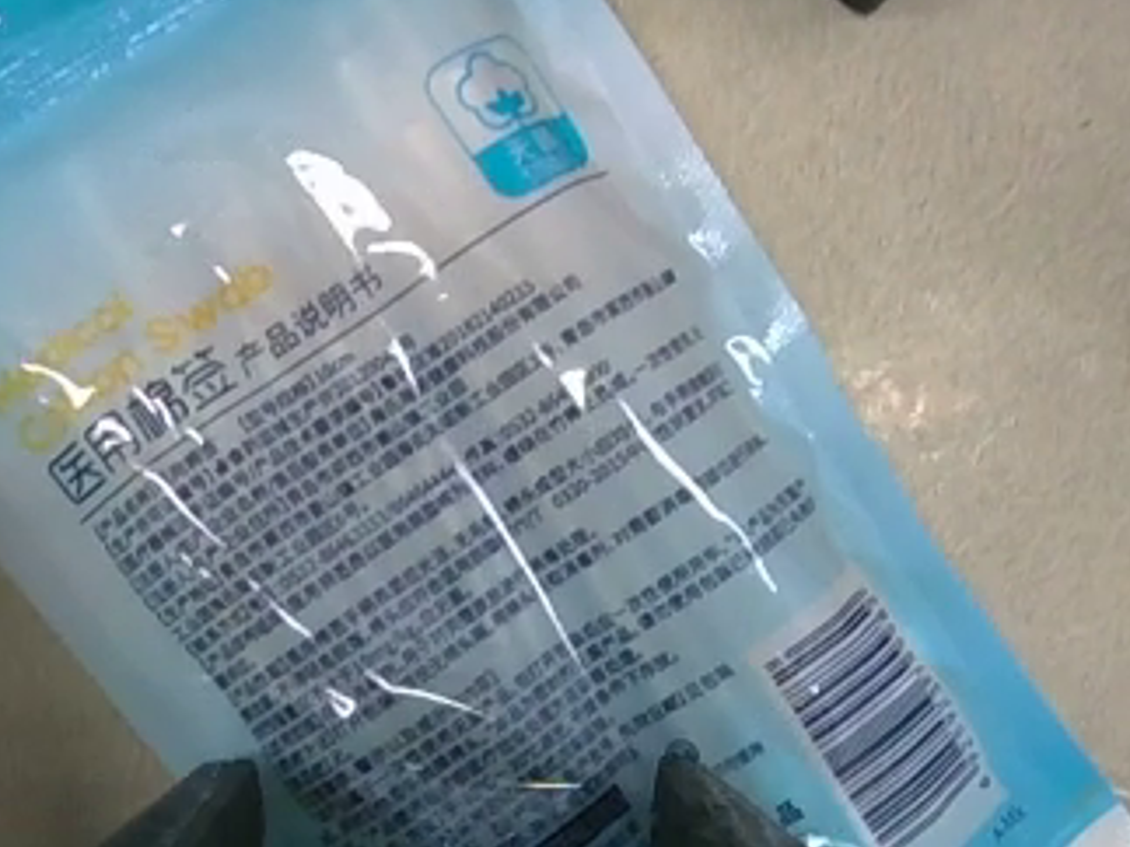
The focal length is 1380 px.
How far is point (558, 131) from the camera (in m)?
0.147
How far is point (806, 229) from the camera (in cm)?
16.0
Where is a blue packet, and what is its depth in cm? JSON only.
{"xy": [257, 222], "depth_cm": 14.1}
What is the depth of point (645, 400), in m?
0.145
